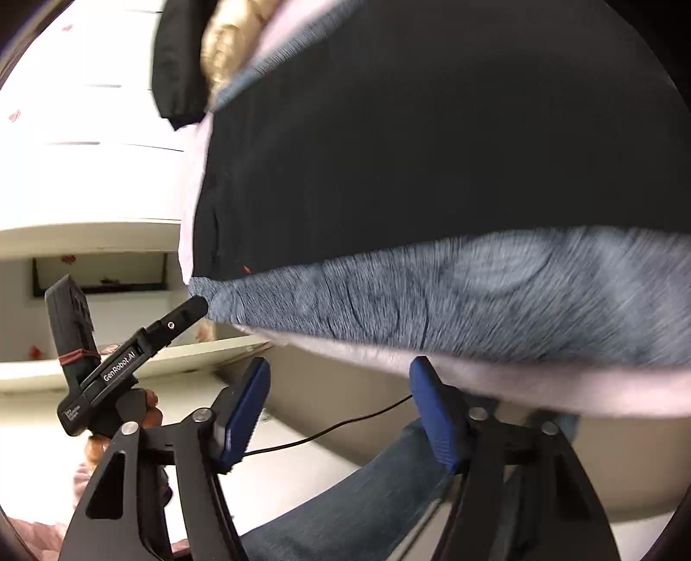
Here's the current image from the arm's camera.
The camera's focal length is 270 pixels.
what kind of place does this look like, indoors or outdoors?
indoors, in a room

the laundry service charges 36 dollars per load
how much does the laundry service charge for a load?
36 dollars

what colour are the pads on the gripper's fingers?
blue

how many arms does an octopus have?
eight

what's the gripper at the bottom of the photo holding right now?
nothing

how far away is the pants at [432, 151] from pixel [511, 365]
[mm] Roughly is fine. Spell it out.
One hundred twenty millimetres

